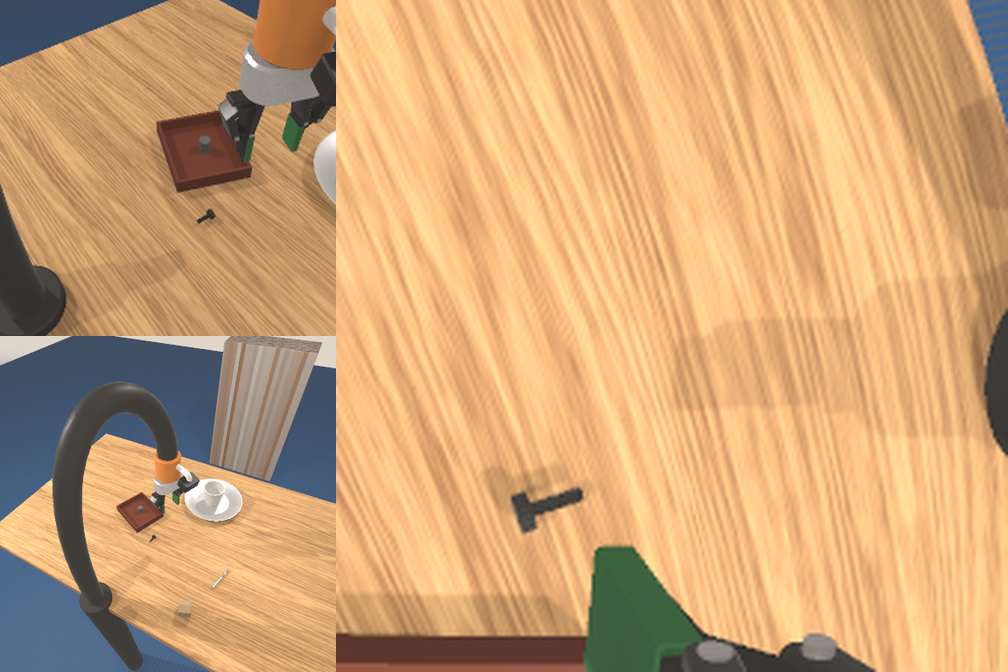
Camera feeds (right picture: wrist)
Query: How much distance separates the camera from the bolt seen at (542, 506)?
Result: That's 285mm.
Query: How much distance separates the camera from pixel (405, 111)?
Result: That's 262mm.
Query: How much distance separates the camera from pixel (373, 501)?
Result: That's 272mm.
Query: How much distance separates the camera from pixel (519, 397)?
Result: That's 286mm.
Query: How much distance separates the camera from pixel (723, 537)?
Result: That's 322mm.
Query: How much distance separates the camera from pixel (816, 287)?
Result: That's 323mm.
